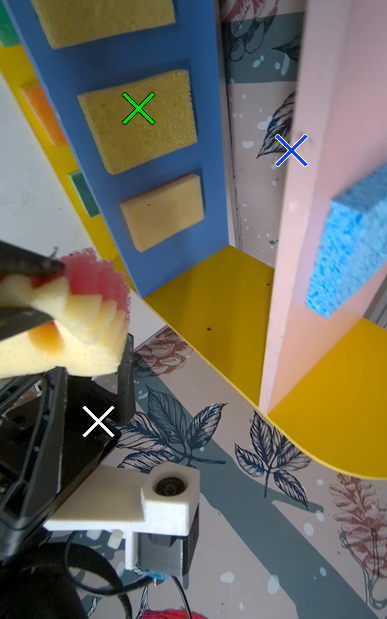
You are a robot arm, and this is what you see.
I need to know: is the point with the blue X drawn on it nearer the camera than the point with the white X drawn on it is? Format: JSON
{"answer": true}
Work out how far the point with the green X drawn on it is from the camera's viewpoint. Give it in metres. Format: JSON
{"answer_m": 0.261}
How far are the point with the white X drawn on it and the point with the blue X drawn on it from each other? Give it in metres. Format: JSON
{"answer_m": 0.237}
